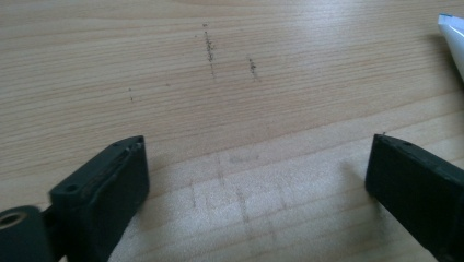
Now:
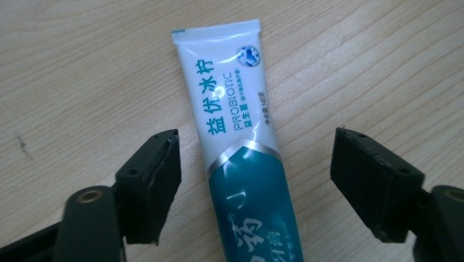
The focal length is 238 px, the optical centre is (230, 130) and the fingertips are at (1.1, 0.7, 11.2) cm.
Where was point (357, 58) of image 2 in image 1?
out of view
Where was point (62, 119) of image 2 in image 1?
[299, 58]
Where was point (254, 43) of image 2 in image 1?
out of view
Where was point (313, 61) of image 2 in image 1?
out of view
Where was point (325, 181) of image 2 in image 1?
out of view
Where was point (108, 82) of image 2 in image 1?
[351, 42]
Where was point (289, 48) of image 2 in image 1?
out of view
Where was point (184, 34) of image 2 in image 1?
[450, 18]
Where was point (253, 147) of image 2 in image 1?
out of view
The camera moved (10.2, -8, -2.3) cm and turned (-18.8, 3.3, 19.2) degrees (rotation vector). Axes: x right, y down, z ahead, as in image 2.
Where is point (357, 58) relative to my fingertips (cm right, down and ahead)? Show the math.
Match in image 1: out of view, so can't triangulate
Depth by eye ≈ 12.6 cm
Right of the camera = (x − centre x) × depth / focal length = (357 − 230) × 12.6 / 238 = 6.7 cm
Down from the camera = (y − centre y) × depth / focal length = (58 − 130) × 12.6 / 238 = -3.8 cm
From the fingertips = (right, down, depth) − fingertips = (6.7, -3.8, 12.6) − (1.1, 0.7, 11.2) = (5.6, -4.5, 1.4) cm
Would closing now pinch that exact spot? no
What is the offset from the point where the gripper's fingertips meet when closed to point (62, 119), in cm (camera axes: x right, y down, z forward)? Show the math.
Match in image 1: (299, 58)
Lens distortion: small
Corrected for the turn = (299, 58) rotated by (18.8, -3.3, -19.2) degrees = (249, -59)
Parallax in x = 249 − 62 = 187 px
Pixels from centre = 249 − 230 = 19 px
Depth = (focal length × move right − pixels from centre × move ahead) / parallax = (238 × 10.2 − 19 × (-2.3)) / 187 = (2427.6 − (-43.7)) / 187 = 2471.3 / 187 = 13.2 cm
Right of the camera = (x − centre x) × depth / focal length = (62 − 230) × 13.2 / 238 = -9.3 cm
Down from the camera = (y − centre y) × depth / focal length = (119 − 130) × 13.2 / 238 = -0.6 cm
From the fingertips = (right, down, depth) − fingertips = (-9.3, -0.6, 13.2) − (1.1, 0.7, 11.2) = (-10.4, -1.3, 2.0) cm
Would closing now pinch that exact spot? no
